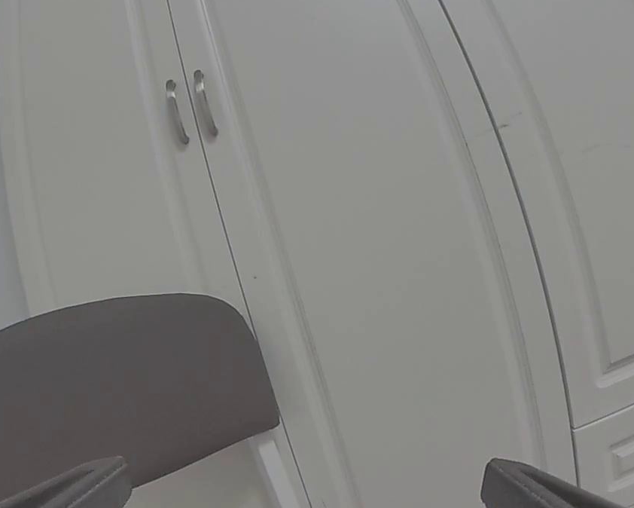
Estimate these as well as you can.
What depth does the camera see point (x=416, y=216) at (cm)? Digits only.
51
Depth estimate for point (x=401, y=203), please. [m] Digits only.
0.51
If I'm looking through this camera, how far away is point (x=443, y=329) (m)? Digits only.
0.50
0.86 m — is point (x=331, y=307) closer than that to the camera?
yes
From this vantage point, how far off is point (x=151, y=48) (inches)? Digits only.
22
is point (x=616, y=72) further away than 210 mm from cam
yes
